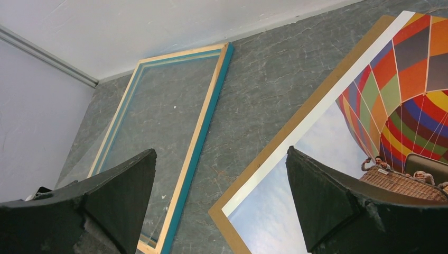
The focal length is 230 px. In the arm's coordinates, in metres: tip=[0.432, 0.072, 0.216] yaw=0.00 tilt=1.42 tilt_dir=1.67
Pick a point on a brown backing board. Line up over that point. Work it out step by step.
Brown backing board: at (227, 230)
Spot straight below the gripper: (301, 203)
Error right in the image ≈ -0.114 m
Error up in the image ≈ -0.028 m
Image right, in the arm's axes = (cos(yaw), sin(yaw)) = (cos(0.00), sin(0.00)) = (1.000, 0.000)
Image up, in the arm's axes = (-sin(yaw), cos(yaw)) = (0.000, 1.000)
Move = error right × image right + error up × image up = -0.114 × (1.000, 0.000) + (-0.028) × (0.000, 1.000) = (-0.114, -0.028) m
New position = tip + move = (0.432, 0.072) + (-0.114, -0.028) = (0.318, 0.044) m
Length of the move = √((-0.114)² + (-0.028)²) = 0.117 m
Already lined up (within 0.02 m)? 0.117 ≥ 0.02, so no
